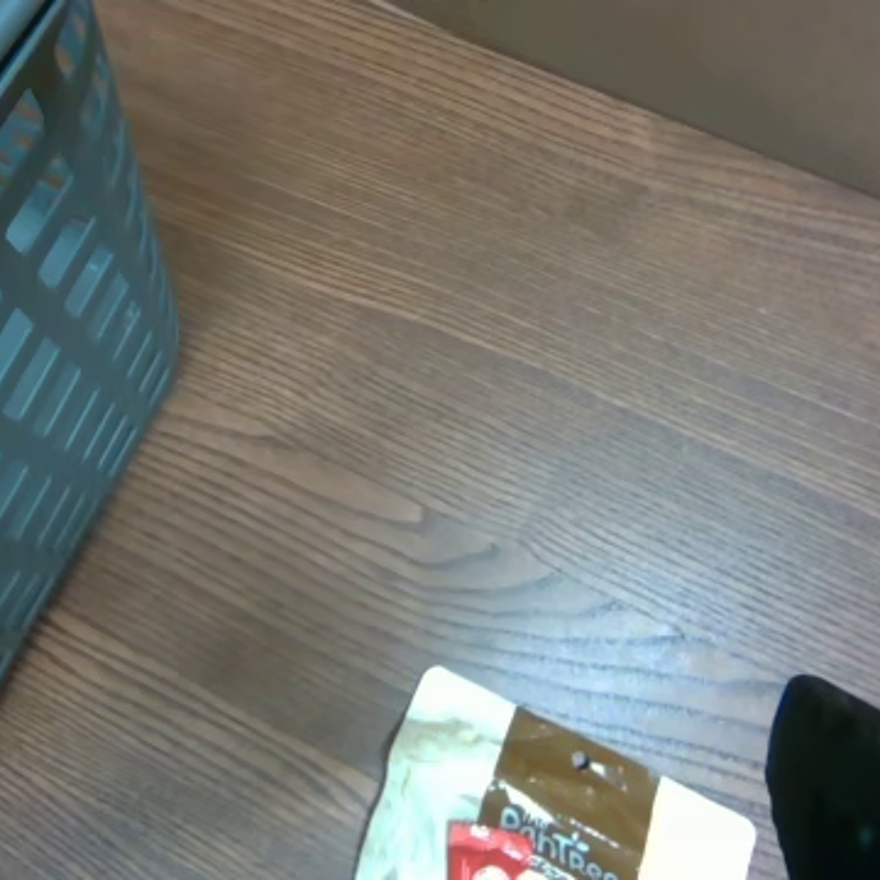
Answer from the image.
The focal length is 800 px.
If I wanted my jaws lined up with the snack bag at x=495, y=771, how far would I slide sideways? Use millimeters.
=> Just about 69 millimeters right.
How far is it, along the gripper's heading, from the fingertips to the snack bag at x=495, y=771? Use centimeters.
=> Roughly 17.9 centimeters.
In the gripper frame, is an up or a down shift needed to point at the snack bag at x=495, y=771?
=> Shift down.
